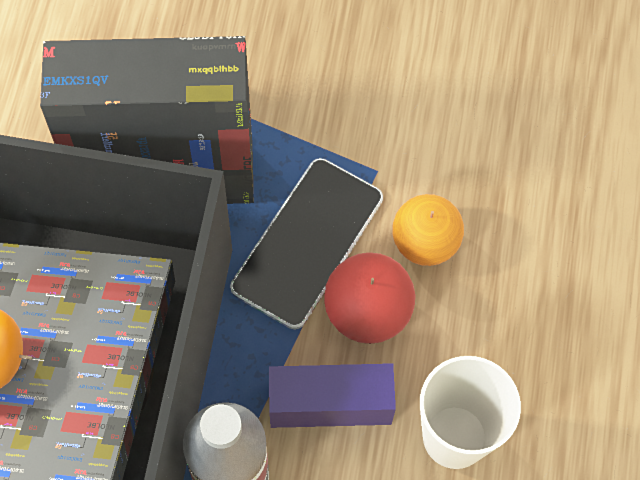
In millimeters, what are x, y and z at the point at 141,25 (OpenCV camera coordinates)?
(-178, -214, 1302)

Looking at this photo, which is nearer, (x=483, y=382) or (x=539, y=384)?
(x=483, y=382)

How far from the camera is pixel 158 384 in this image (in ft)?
3.796

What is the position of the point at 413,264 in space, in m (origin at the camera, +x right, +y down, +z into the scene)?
(0.087, 0.023, 1.209)

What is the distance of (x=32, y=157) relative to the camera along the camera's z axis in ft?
3.526

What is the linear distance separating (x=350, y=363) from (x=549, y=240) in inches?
8.78

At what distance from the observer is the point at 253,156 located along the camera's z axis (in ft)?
4.095

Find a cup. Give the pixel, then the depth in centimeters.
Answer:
(467,410), 115.2 centimeters

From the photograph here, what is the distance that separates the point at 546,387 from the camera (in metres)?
1.166

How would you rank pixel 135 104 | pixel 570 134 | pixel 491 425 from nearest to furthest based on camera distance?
1. pixel 135 104
2. pixel 491 425
3. pixel 570 134

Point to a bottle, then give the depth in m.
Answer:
[226, 444], 0.952 m

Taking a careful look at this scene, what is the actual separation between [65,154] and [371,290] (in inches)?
11.08

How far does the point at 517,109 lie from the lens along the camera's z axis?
127.3 centimetres

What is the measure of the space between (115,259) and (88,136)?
0.108 m

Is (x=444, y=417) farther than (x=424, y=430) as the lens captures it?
Yes

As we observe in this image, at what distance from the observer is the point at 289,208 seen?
1219 millimetres

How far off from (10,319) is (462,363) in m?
0.363

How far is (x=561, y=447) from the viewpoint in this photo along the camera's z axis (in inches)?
45.10

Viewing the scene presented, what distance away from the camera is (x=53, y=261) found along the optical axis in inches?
44.00
